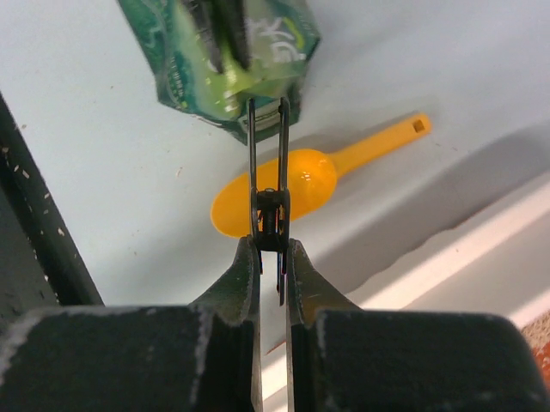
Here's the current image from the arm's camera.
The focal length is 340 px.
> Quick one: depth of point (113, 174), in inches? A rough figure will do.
14 in
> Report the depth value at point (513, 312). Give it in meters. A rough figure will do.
0.20 m
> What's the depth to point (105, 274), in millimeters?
364 mm
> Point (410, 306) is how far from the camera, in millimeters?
254 mm
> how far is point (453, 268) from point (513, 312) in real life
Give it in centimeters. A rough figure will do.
6 cm
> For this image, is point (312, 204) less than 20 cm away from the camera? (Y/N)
N
